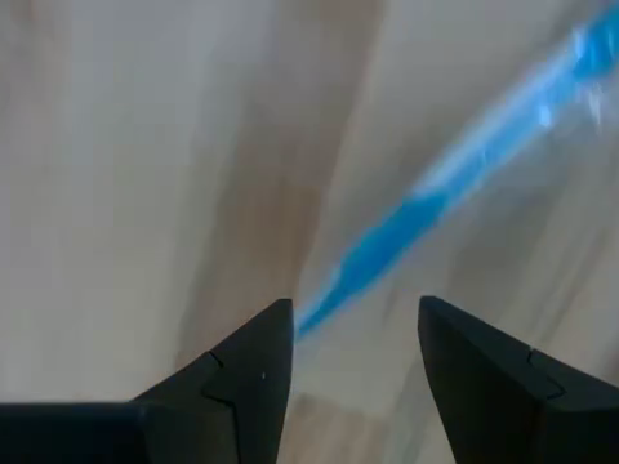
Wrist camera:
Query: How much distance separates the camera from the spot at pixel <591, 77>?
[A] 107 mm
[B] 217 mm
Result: [A] 107 mm
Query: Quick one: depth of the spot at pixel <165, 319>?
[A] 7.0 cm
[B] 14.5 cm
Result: [B] 14.5 cm
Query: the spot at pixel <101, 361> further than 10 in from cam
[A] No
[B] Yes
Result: [A] No
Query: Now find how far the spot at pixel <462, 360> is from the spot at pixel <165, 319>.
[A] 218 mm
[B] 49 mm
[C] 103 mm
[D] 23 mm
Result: [C] 103 mm
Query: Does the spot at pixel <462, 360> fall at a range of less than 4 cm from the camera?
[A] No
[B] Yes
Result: [A] No
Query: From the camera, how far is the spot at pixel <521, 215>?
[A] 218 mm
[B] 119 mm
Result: [B] 119 mm
